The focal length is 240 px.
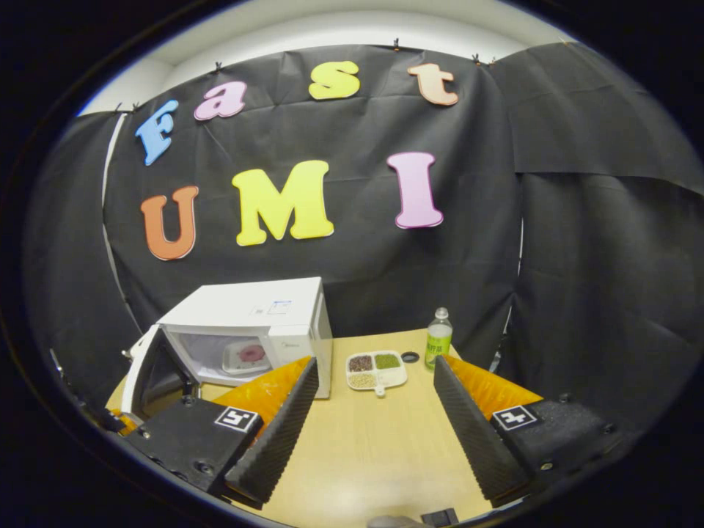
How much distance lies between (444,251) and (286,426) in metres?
0.832

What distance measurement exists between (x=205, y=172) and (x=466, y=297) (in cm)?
114.6

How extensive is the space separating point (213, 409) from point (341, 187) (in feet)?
2.575

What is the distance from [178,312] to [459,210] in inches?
38.62

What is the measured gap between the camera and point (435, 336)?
0.513m

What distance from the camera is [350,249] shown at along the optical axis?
810mm

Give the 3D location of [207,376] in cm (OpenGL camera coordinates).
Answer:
(-42.6, -35.9, -50.4)

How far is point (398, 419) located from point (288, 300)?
0.418 metres

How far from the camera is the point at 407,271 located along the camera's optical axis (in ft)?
2.731

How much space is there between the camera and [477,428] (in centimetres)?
6.0

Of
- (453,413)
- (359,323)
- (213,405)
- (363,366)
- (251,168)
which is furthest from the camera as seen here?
(359,323)

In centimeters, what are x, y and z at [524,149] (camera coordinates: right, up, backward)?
(66.4, 52.2, -62.5)

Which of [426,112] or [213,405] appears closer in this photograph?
[213,405]

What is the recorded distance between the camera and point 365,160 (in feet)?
2.414

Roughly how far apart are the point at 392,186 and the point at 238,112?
0.695 m

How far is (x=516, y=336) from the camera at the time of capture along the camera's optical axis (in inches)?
33.42

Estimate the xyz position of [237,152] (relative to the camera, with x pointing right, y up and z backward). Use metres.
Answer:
(-0.423, 0.460, -0.686)

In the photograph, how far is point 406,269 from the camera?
83.0 centimetres

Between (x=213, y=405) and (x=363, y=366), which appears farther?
(x=363, y=366)

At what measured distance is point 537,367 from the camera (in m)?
0.677

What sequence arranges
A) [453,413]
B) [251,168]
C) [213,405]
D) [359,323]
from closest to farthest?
[213,405]
[453,413]
[251,168]
[359,323]

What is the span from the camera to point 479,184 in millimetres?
739

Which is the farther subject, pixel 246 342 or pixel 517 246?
pixel 517 246
